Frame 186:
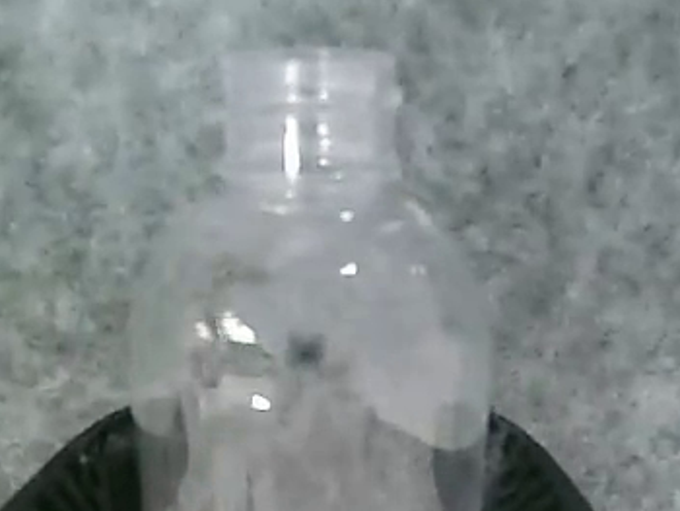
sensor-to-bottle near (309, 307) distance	112 mm.
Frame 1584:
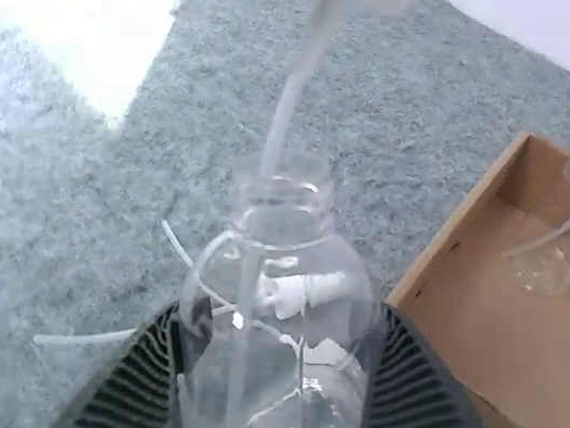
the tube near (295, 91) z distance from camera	342 mm.
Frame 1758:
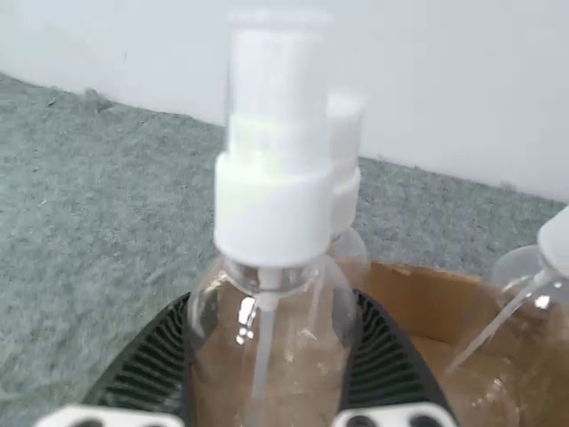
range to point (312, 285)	85 mm.
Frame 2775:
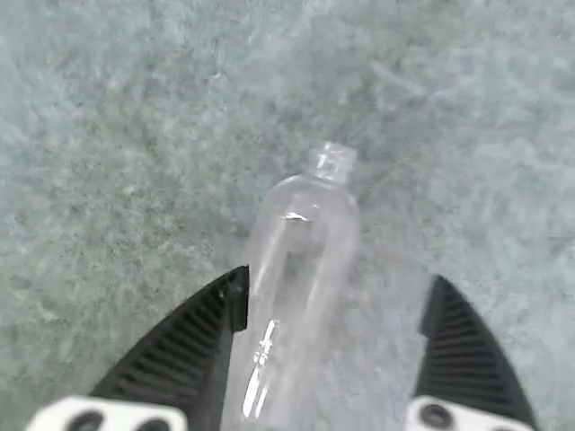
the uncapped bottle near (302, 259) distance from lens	189 mm.
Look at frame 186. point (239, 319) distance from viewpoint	112 mm.
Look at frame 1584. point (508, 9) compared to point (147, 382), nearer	Point (147, 382).
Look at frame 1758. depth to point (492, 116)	291 mm.
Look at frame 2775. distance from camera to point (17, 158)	150 mm.
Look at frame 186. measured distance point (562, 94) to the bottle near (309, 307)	44 mm.
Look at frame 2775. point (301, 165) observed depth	181 mm.
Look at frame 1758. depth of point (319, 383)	91 mm.
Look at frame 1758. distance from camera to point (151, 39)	360 mm.
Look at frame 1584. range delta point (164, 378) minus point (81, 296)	-143 mm.
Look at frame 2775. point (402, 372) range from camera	217 mm.
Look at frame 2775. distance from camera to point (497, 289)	227 mm.
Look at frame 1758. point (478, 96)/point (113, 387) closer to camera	Point (113, 387).
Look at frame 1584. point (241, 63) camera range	356 mm.
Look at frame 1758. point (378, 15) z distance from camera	280 mm.
